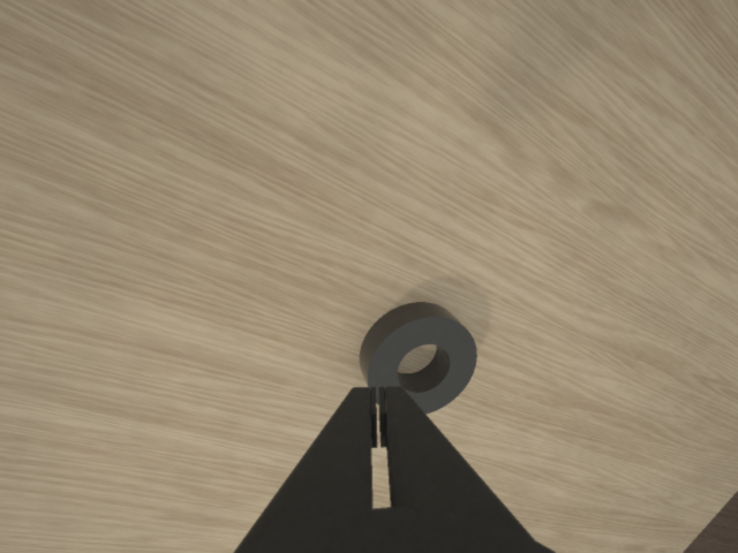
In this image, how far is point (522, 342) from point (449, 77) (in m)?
0.170

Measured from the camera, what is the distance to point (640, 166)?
24.0cm

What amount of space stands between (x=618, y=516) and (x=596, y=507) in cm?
3.8

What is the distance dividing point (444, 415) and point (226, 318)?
15.8 cm

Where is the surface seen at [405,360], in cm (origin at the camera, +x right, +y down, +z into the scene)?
(2.2, 5.1, 24.8)

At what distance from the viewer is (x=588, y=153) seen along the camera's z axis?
0.228 meters

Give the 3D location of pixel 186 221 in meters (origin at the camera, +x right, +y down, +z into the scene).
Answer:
(-0.083, -0.025, 0.186)

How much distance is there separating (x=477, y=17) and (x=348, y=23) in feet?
0.199

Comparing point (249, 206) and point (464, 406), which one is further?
point (464, 406)

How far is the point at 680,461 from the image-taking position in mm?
374

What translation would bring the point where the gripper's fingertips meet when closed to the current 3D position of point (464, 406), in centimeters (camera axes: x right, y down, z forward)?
(6.2, 4.7, 14.2)

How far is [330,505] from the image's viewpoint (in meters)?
0.077

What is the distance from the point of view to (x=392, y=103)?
7.48 inches

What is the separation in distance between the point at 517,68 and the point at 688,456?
39.1cm

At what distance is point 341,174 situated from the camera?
19.6 centimetres

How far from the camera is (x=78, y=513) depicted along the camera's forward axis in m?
0.228

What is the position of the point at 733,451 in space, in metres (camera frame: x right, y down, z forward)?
(0.353, 0.169, 0.393)

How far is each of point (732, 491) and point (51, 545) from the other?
1.954 feet

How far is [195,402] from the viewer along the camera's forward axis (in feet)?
0.725

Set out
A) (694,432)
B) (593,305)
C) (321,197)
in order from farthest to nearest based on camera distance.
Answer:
(694,432)
(593,305)
(321,197)

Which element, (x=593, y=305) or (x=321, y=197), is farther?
(x=593, y=305)

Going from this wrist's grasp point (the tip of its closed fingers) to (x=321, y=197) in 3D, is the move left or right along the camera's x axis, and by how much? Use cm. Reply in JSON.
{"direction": "left", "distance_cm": 2.6}

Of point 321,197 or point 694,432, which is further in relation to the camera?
point 694,432

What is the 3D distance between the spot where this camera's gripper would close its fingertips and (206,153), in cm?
12.8

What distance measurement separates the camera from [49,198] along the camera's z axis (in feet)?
0.552

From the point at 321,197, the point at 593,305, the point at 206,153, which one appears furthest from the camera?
the point at 593,305

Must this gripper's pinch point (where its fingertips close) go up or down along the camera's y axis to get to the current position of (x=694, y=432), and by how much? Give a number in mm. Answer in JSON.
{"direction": "down", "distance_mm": 98}
